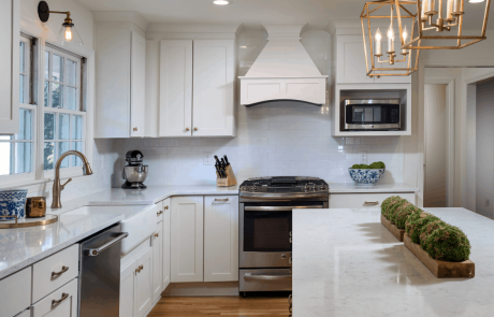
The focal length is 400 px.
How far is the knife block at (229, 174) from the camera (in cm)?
380.9
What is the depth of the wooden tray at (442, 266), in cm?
119.0
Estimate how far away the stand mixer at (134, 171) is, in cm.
371.1
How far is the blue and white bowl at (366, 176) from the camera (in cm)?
382.2
